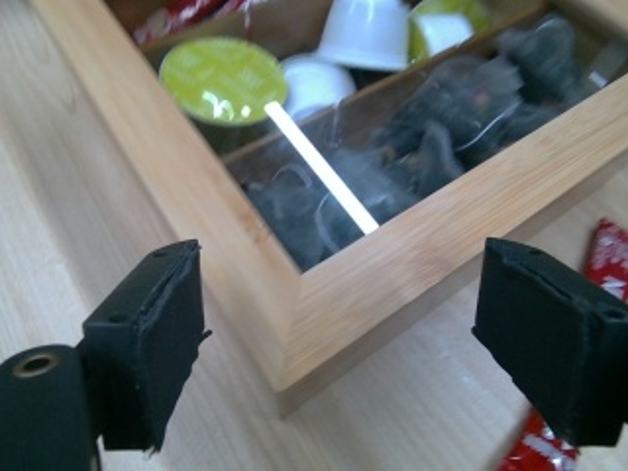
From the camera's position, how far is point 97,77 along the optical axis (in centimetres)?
16.9

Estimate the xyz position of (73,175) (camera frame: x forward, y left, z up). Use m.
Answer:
(0.233, 0.134, 0.033)

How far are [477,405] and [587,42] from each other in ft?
0.60

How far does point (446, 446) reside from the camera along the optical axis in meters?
0.18

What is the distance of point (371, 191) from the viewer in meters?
0.17

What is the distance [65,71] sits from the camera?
0.882ft

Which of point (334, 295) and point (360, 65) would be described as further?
point (360, 65)

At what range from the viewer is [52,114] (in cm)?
25.2

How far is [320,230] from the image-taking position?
156 mm

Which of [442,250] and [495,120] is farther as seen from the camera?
[495,120]

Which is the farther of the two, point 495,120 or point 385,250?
point 495,120

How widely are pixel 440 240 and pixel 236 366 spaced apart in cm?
10.8

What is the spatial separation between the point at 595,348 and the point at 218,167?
12.2cm

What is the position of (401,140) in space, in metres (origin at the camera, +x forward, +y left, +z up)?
(0.193, -0.039, 0.043)

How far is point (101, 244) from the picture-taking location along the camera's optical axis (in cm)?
21.5

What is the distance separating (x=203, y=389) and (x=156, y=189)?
9.3cm

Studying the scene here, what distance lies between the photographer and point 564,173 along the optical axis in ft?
0.53

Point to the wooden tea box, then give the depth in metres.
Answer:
(436,230), 0.145 metres
